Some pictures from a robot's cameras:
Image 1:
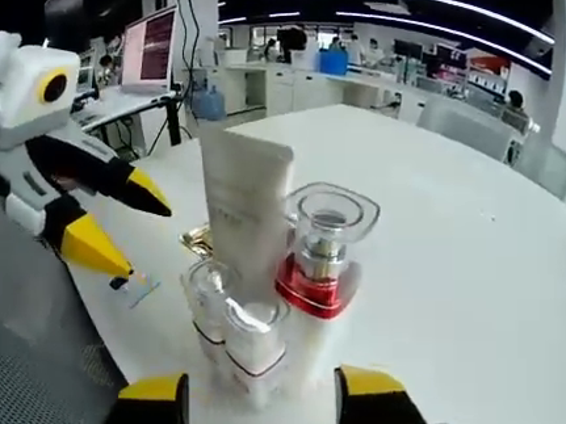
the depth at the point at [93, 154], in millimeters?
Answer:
174mm
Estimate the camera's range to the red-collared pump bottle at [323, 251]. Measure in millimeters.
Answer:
116mm
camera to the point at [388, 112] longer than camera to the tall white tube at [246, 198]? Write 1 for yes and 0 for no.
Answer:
1
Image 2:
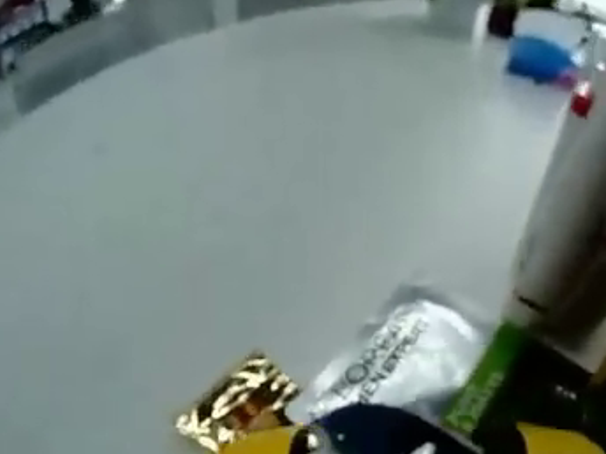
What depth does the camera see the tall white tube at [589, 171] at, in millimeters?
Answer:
108mm
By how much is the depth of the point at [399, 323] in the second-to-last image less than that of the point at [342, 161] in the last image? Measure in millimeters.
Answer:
88mm
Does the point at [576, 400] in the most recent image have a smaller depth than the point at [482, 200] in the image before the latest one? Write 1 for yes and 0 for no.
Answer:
1
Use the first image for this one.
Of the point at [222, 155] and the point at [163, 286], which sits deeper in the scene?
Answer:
the point at [163, 286]
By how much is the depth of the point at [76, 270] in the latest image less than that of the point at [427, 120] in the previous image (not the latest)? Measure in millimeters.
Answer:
839mm
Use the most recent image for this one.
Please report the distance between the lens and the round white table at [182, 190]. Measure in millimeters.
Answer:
329mm
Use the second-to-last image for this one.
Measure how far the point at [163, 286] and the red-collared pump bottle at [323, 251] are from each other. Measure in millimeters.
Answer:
230mm
